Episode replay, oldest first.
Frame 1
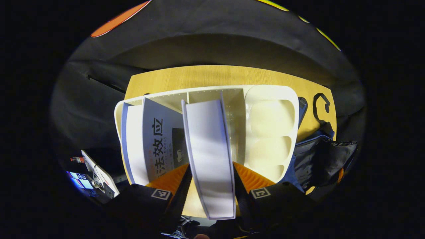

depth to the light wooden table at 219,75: 31.7cm
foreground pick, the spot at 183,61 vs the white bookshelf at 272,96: the white bookshelf at 272,96
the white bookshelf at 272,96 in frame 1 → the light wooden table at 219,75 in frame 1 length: 23.5cm
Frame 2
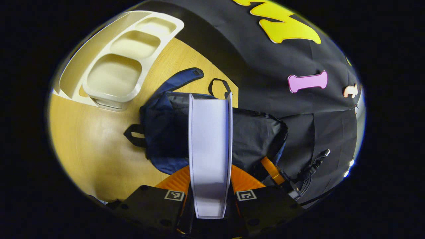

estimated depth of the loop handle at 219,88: 50.7cm
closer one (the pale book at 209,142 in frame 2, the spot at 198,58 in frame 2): the pale book at 209,142 in frame 2
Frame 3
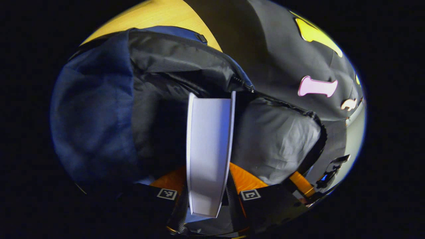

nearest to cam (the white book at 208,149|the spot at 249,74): the white book at 208,149
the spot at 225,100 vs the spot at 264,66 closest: the spot at 225,100
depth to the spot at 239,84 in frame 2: 64.3cm
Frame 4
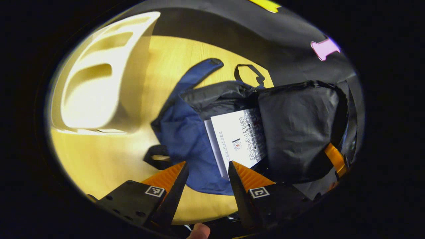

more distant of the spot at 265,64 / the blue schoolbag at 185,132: the spot at 265,64
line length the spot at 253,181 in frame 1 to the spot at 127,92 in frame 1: 52.6cm
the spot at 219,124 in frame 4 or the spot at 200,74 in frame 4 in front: the spot at 219,124 in frame 4
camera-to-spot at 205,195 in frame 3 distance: 8.4cm
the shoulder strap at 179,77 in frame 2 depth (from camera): 32.3cm
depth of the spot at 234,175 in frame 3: 9.5cm
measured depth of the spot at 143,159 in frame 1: 8.0cm
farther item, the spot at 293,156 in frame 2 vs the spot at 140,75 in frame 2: the spot at 293,156 in frame 2
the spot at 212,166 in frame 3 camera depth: 8.5cm
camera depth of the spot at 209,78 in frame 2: 45.5cm
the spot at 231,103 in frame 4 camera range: 25.7cm
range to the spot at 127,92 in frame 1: 33.1cm
